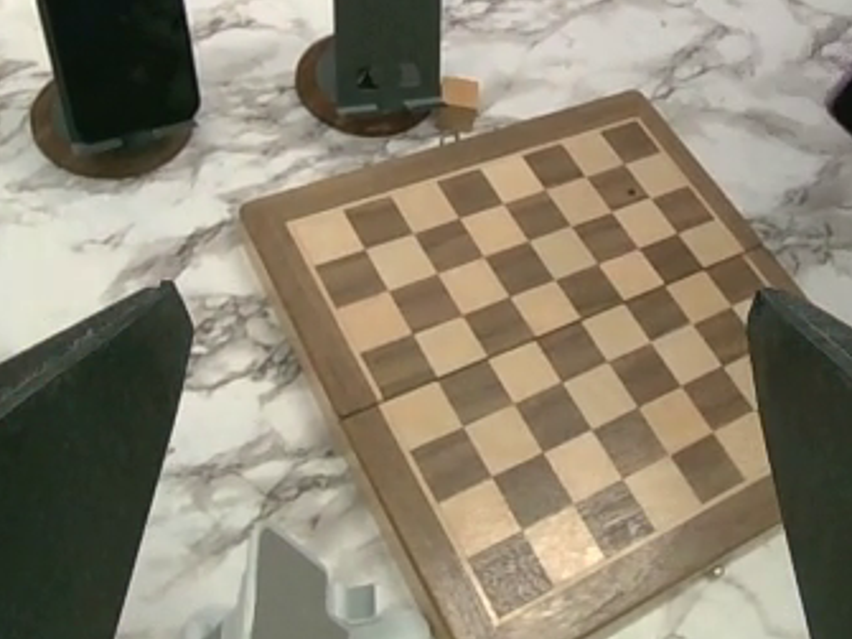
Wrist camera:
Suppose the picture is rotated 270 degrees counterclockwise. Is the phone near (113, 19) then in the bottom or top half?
top
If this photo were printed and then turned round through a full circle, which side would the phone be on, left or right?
left
